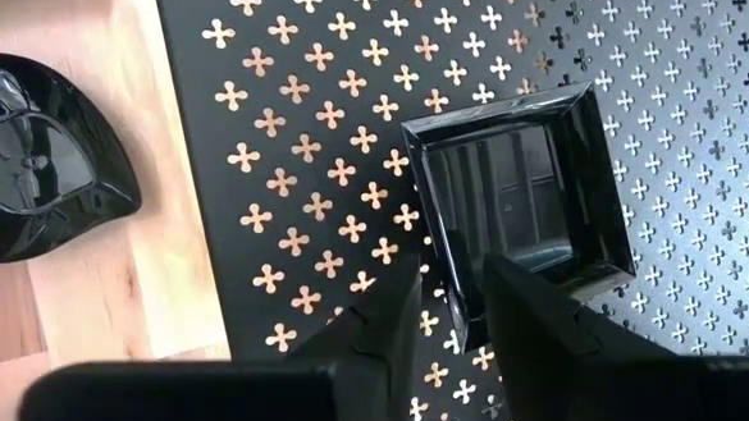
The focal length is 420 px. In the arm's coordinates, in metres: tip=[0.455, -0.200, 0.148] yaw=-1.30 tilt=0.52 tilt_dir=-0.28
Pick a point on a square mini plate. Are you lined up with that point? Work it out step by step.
Square mini plate: pixel (510, 160)
Spot straight below the gripper: (454, 266)
Gap right in the picture: about 0.018 m
Gap up in the picture: about 0.029 m
Picture right, in the arm's axes = (cos(yaw), sin(yaw)) = (cos(-1.30), sin(-1.30)) = (0.267, -0.964)
Picture up, in the arm's axes = (-sin(yaw), cos(yaw)) = (0.964, 0.267)
Move = gap right * picture right + gap up * picture up = 0.018 * (0.267, -0.964) + 0.029 * (0.964, 0.267) = (0.033, -0.010) m
New position = tip + move = (0.455, -0.200) + (0.033, -0.010) = (0.488, -0.210) m
Length of the move = sqrt(0.033^2 + (-0.010)^2) = 0.034 m
Lined up (within 0.02 m)? 0.034 >= 0.02, so no
